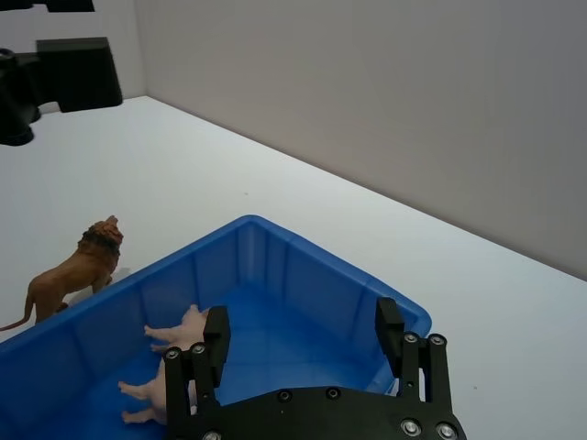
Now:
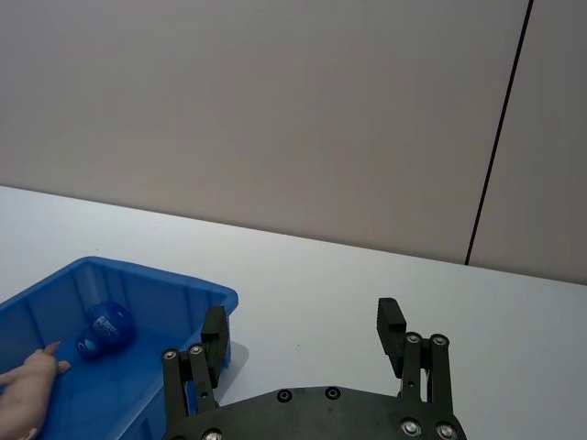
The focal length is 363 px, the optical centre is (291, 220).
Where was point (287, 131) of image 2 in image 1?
[506, 103]
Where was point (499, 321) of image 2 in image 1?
out of view
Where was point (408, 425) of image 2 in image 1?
on the gripper
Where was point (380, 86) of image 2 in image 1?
out of view
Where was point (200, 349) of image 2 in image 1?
on the gripper
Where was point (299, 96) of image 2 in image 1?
[545, 58]
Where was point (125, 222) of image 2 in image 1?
[275, 167]
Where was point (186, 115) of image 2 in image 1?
[375, 59]
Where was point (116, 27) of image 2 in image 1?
out of view
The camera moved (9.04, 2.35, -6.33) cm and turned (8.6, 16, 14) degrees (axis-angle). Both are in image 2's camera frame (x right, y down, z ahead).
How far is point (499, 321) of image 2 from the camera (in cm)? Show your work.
Same point in image 1: out of view, so can't triangulate
Estimated depth ~ 39.6 cm
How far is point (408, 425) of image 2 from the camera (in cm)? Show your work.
Same point in image 1: it moves with the camera, so can't triangulate
Estimated depth ~ 9.5 cm
